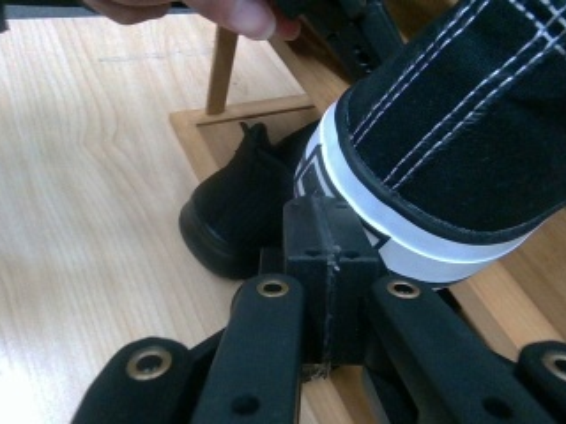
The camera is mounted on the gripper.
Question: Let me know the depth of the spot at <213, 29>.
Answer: 50.4 cm.

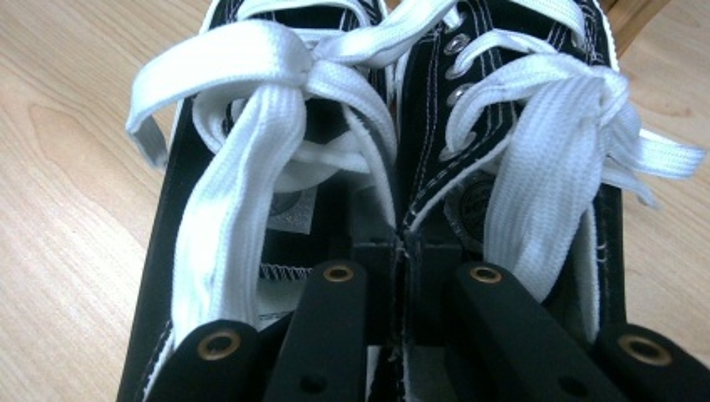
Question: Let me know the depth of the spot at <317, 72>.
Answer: 8.5 cm.

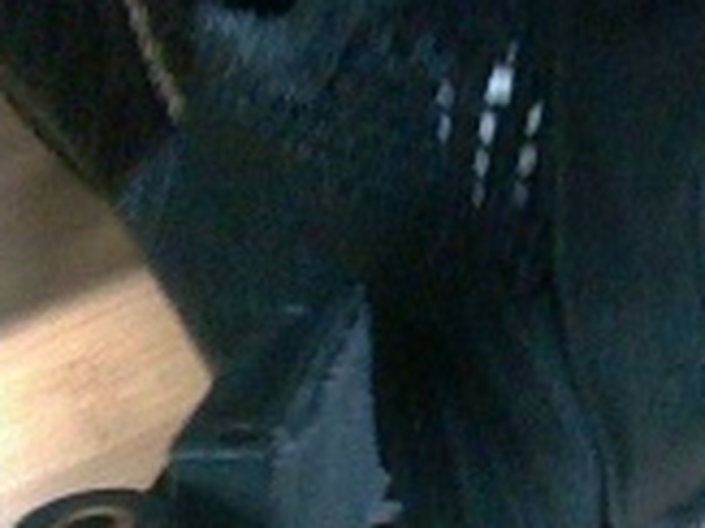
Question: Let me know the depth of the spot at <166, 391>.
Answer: 18.8 cm.

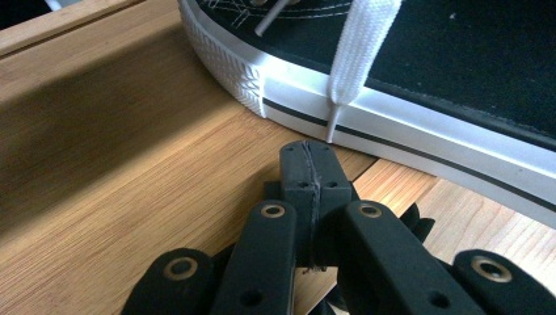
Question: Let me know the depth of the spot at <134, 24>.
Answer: 18.3 cm.

